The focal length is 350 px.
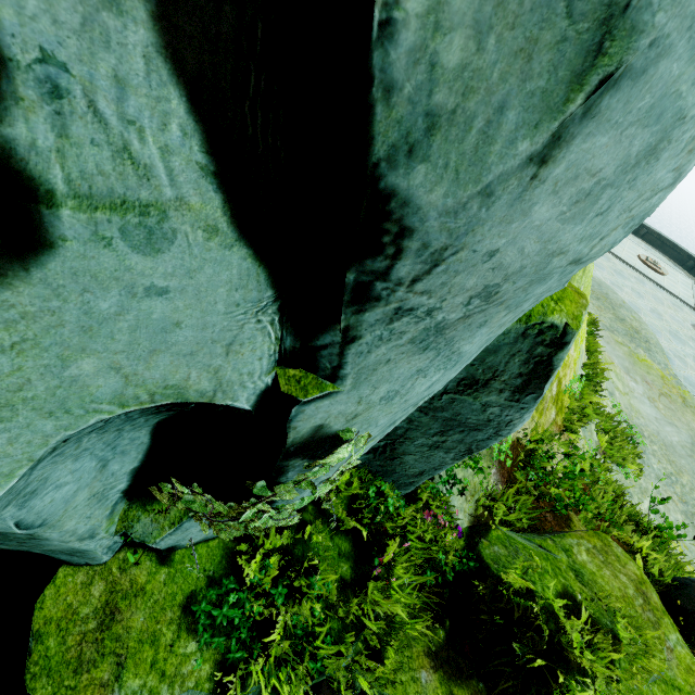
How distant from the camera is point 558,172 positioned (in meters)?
1.16

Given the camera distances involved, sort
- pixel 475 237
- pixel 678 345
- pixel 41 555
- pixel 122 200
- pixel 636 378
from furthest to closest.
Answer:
pixel 678 345
pixel 636 378
pixel 41 555
pixel 475 237
pixel 122 200

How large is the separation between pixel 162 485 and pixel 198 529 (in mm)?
866

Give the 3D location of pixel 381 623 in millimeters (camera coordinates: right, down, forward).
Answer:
(348, 2813, 3537)

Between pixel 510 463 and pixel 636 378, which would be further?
pixel 636 378

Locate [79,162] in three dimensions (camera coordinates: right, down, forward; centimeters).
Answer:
(-75, -52, 97)

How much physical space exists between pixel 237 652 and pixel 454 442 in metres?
2.62

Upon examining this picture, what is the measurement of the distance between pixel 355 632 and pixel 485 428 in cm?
229

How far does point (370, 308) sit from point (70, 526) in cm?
249

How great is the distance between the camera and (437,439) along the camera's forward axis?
355cm

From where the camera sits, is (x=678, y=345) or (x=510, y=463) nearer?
(x=510, y=463)

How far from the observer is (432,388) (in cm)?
247

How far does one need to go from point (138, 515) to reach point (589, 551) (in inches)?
208

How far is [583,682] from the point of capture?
3.17 metres

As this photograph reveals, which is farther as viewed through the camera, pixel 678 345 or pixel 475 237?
pixel 678 345

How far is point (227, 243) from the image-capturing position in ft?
4.12

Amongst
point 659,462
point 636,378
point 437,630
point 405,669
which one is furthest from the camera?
point 636,378

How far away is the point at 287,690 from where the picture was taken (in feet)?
9.02

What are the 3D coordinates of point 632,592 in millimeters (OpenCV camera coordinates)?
(3400, 2921, 4145)

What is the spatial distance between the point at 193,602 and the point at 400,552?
6.66 feet

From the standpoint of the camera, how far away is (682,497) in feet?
24.8

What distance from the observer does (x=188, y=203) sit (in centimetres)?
114

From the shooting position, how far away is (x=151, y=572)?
2.92m
